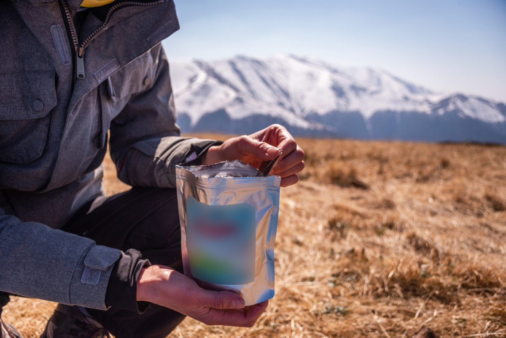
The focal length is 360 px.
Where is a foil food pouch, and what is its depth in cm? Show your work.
Pixel: (228, 226)
Edge pixels: (212, 164), (248, 304)
Span in pixels = sqrt((248 - 212)^2 + (304 - 164)^2) = 145 px
Real span: about 21.1 cm
Depth = focal length * real span / span in pixels = 360 * 21.1 / 145 = 52.4 cm
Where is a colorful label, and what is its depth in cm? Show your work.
Pixel: (220, 241)
Edge pixels: (208, 205), (235, 283)
Span in pixels = sqrt((235 - 208)^2 + (283 - 205)^2) = 83 px
Real span: about 11.9 cm
Depth = focal length * real span / span in pixels = 360 * 11.9 / 83 = 51.6 cm
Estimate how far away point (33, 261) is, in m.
0.48
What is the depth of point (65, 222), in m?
0.73
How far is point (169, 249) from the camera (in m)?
0.68
